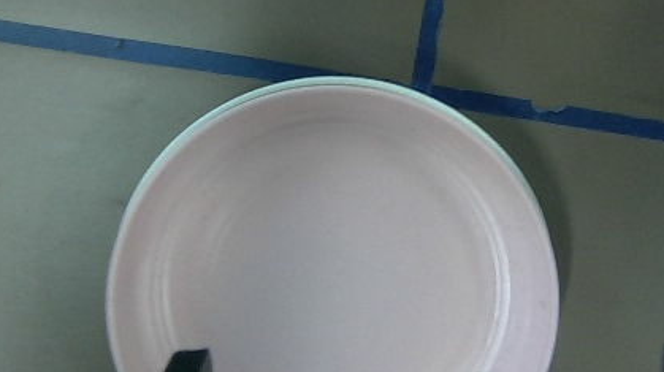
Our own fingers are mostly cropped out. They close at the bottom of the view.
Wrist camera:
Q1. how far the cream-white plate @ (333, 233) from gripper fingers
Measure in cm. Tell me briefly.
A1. approx 19.5 cm

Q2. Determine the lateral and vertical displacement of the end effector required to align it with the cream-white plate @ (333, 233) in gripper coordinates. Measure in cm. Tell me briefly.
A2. Move the gripper 3.4 cm left and 2.8 cm down.

